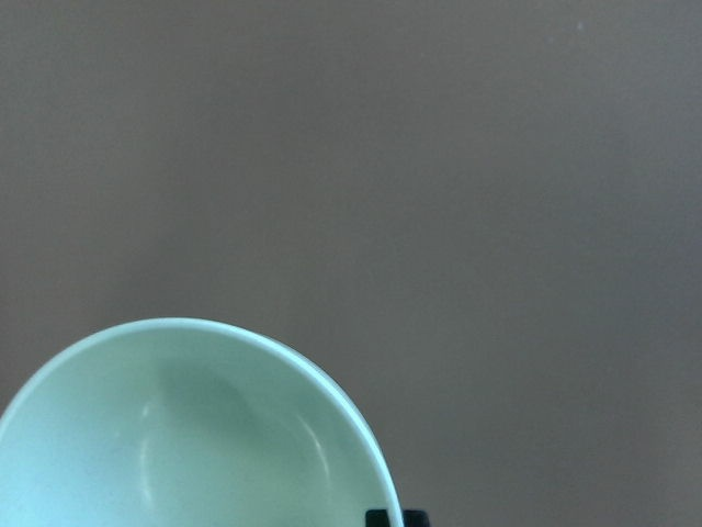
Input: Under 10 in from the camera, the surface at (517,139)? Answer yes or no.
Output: yes
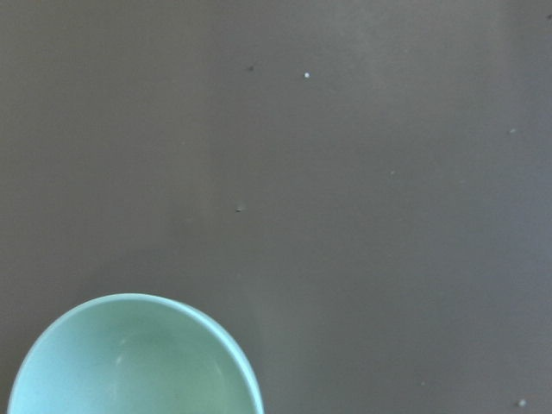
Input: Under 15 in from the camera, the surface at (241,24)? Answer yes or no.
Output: yes
